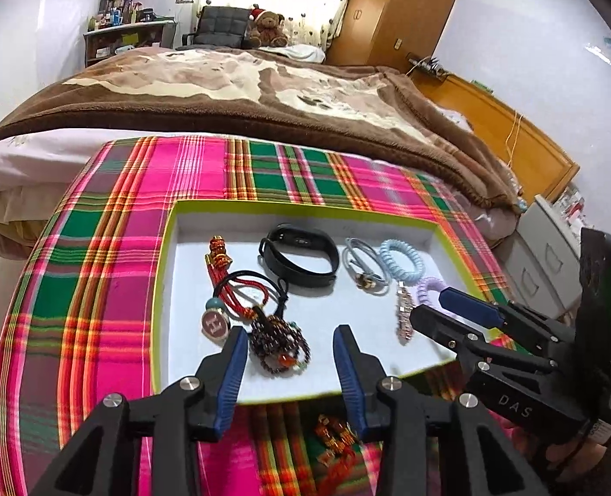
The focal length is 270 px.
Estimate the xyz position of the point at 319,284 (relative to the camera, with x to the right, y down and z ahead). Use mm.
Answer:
(11, 28, 205)

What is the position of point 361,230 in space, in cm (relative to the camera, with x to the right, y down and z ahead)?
(5.6, -1.8, 26.1)

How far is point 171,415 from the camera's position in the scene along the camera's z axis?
0.185ft

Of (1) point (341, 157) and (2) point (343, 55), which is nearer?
(1) point (341, 157)

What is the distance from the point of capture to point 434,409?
0.218 feet

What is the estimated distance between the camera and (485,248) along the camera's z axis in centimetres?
35.8

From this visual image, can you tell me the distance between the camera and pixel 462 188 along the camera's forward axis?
2.079 feet

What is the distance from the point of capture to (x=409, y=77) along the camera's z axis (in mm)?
1659

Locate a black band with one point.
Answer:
(299, 254)

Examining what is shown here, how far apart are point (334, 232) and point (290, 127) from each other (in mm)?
312

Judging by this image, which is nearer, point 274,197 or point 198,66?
point 274,197

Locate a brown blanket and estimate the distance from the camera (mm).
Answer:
(224, 92), 632 mm

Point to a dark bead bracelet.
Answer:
(278, 344)

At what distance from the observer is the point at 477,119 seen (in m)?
1.209

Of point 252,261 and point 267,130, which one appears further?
point 267,130

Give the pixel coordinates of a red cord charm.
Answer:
[224,270]

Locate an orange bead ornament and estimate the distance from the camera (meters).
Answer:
(334, 435), 0.134 meters

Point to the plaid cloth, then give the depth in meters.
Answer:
(90,295), 0.144 meters

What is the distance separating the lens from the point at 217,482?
0.321 ft

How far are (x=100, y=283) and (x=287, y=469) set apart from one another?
7.16 inches

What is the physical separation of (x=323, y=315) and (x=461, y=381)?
0.483 feet

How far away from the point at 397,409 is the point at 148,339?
5.96 inches

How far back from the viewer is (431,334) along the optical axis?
0.499 feet
